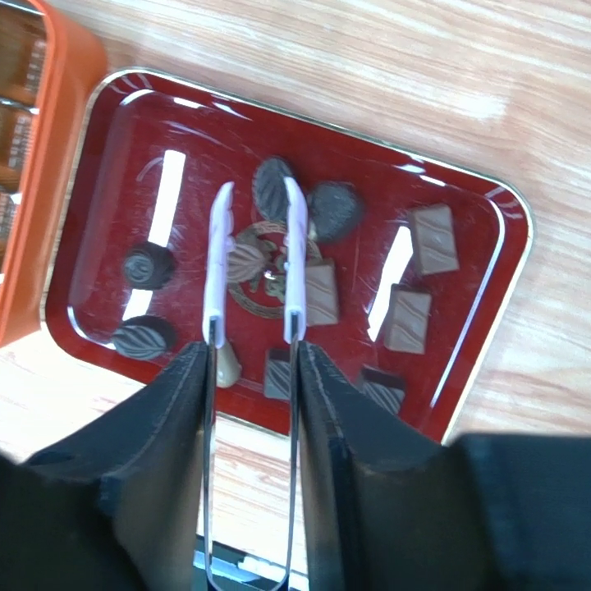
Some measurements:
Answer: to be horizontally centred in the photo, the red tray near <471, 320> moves left.
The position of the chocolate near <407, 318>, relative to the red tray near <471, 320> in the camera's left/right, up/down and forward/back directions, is 3.7 cm left, 0.1 cm up and 0.6 cm back.
